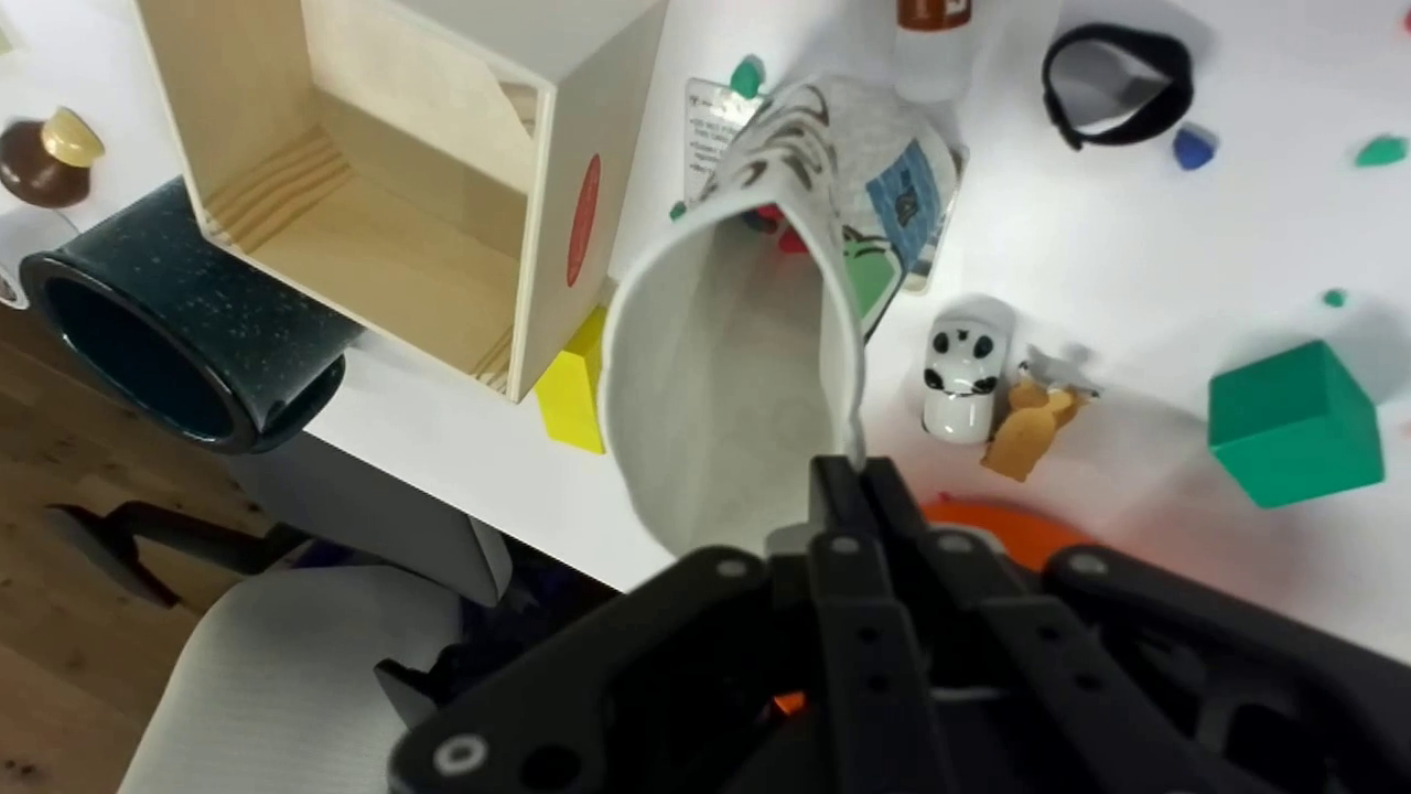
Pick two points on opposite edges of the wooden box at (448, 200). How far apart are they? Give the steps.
Actual size: about 14.8 cm
Edge pixels: (193, 200), (621, 200)
Size in the image = 621 - 193 = 428 px
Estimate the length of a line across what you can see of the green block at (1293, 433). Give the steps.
Actual size: about 4.0 cm
Edge pixels: (1274, 356), (1309, 498)
Size in the image = sqrt((1309 - 1274)^2 + (498 - 356)^2) = 146 px
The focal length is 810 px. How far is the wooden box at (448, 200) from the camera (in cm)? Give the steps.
Depth = focal length * actual size / size in the image = 810 * 14.8 / 428 = 28.0 cm
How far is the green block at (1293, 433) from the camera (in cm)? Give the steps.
Depth = focal length * actual size / size in the image = 810 * 4.0 / 146 = 22.2 cm
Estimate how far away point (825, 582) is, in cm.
11.5
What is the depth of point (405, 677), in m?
0.92
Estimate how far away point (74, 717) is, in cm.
150.8
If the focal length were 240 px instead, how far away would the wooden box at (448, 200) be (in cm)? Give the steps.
Depth = focal length * actual size / size in the image = 240 * 14.8 / 428 = 8.3 cm
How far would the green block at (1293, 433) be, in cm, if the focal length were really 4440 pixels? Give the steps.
Depth = focal length * actual size / size in the image = 4440 * 4.0 / 146 = 121.6 cm
